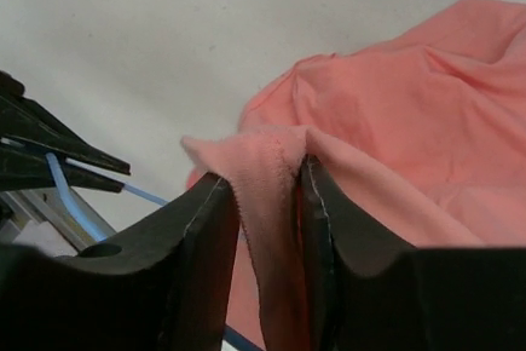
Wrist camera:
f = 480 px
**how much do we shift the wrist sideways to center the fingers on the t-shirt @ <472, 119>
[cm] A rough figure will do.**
16 right

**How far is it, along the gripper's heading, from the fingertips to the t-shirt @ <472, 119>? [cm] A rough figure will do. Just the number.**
17

